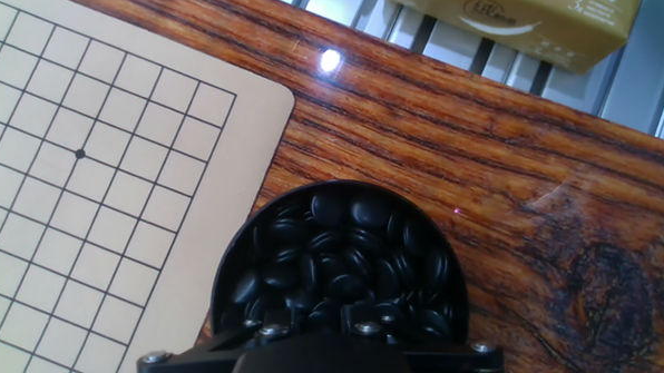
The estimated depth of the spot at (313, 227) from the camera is 26.0 cm.
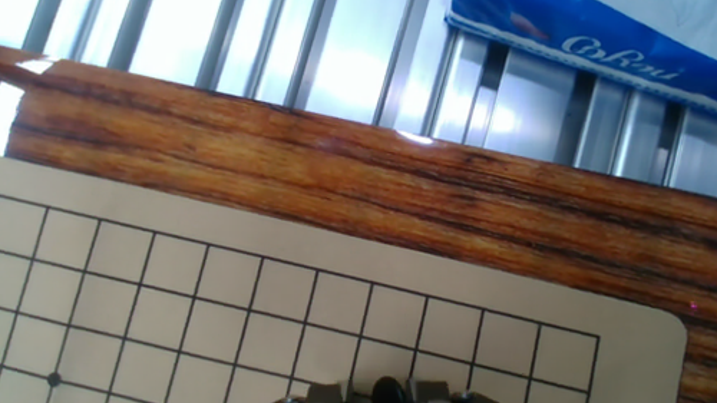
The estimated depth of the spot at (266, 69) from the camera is 28.9 cm.
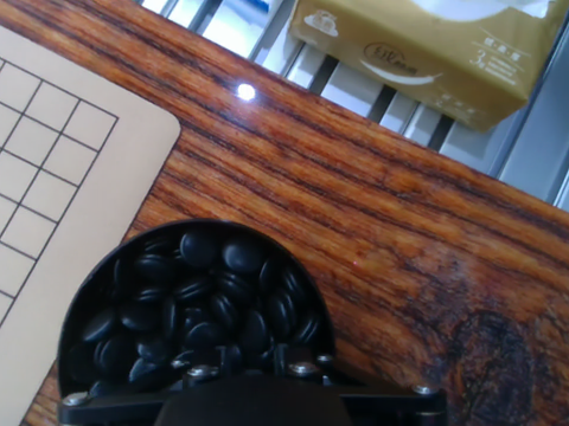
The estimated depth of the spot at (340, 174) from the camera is 31.8 cm.
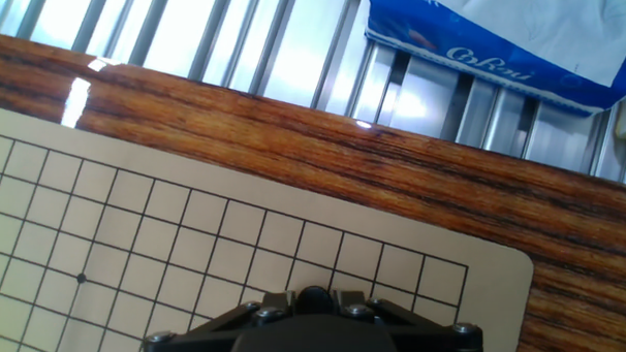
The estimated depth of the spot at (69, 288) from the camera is 27.9 cm.
